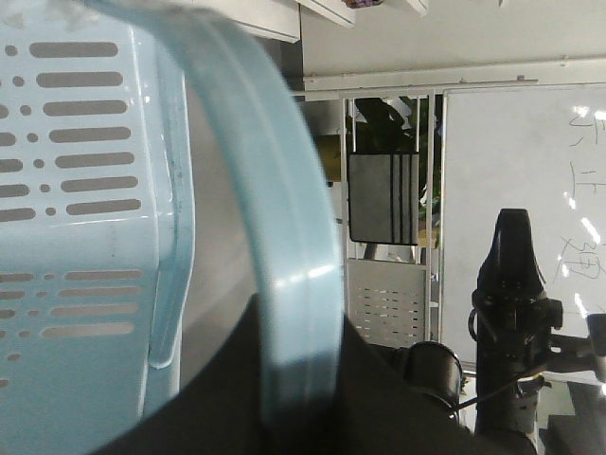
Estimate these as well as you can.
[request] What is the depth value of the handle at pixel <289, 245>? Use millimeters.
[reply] 77 millimeters.
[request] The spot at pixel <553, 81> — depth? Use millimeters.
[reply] 1944 millimeters.
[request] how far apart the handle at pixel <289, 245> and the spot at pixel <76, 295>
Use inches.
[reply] 10.0 inches.
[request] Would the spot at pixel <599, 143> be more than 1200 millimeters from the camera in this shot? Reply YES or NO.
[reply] YES.
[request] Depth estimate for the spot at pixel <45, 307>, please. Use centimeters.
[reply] 28.0 centimeters.
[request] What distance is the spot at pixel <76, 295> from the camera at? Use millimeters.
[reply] 289 millimeters.
